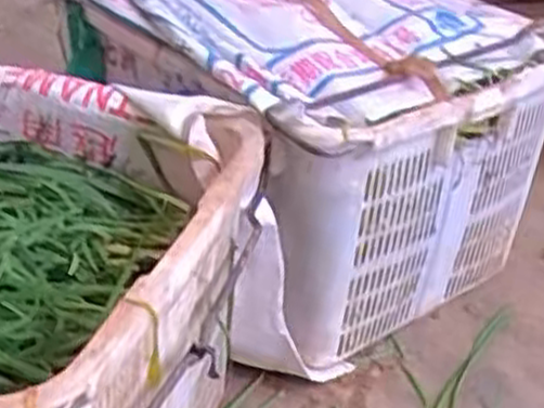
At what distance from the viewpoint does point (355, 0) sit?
1135mm

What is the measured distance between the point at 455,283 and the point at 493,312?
81 mm

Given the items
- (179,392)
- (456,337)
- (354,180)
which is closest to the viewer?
(179,392)

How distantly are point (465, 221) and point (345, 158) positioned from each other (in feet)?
0.983

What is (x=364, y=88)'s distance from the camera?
1019 mm

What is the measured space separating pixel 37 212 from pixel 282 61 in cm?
32.7

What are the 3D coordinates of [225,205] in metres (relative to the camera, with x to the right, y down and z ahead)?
(-0.040, 0.001, 0.763)

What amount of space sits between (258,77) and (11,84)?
262mm

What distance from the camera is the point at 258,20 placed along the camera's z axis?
1077 mm

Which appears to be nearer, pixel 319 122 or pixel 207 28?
pixel 319 122

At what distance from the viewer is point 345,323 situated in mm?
1040

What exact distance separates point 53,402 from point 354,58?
0.612 metres

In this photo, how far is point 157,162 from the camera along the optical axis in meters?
0.929

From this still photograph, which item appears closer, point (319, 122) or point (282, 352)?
point (319, 122)

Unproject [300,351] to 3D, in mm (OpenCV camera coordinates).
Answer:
(34, 174, 1022)

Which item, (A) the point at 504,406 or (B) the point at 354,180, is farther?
(A) the point at 504,406

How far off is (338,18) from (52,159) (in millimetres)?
388

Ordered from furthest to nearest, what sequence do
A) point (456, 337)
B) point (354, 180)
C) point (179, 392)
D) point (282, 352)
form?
point (456, 337) > point (282, 352) > point (354, 180) > point (179, 392)

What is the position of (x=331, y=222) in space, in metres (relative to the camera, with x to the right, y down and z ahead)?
(0.063, 0.020, 0.929)

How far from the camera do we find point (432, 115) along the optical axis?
939 mm

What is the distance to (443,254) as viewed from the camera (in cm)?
112.5

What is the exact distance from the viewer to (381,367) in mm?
1098

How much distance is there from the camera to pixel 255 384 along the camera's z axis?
41.96 inches
